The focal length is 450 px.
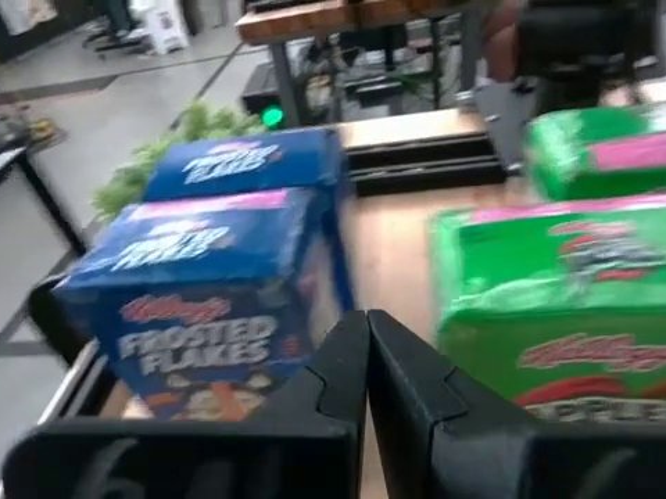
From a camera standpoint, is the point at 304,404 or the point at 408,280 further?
the point at 408,280

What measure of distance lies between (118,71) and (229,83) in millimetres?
1629

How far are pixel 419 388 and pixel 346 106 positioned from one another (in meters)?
2.437

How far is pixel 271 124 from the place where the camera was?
6.214 feet

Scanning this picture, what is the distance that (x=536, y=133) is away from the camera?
0.496 feet

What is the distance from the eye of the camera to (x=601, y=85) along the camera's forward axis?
36.4cm

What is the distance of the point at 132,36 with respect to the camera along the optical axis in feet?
15.338

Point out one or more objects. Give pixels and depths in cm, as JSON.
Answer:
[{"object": "blue boxes", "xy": [215, 264], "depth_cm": 12.1}, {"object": "green boxes", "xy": [604, 300], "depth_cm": 9.5}]

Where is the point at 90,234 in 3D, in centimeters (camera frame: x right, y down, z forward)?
(-114.1, -6.9, 209.8)

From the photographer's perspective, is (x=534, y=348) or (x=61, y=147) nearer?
(x=534, y=348)

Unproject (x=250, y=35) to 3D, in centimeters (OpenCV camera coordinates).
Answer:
(-23.9, -62.1, 129.9)

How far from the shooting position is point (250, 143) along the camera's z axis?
17.0 centimetres

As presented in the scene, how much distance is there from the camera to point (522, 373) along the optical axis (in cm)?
10.5

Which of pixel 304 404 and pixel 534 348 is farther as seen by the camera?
pixel 534 348

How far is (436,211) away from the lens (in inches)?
16.00

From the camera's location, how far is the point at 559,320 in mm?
97

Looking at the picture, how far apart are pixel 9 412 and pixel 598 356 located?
171.3cm

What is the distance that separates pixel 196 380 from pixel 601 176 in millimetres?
138
